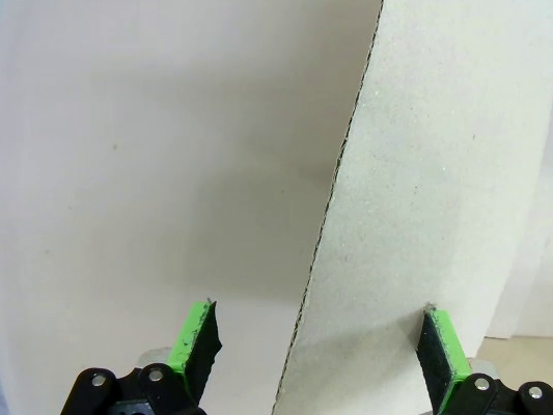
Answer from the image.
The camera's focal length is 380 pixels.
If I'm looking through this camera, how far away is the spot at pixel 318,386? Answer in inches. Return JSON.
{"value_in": 5.3}
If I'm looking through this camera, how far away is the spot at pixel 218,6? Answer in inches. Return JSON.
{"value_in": 9.3}
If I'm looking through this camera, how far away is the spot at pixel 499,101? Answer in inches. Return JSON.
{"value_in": 5.2}
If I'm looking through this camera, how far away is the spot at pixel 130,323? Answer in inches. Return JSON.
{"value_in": 10.6}
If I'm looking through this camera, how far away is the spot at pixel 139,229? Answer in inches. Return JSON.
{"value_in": 10.2}
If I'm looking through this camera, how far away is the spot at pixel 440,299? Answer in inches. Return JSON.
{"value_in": 5.7}
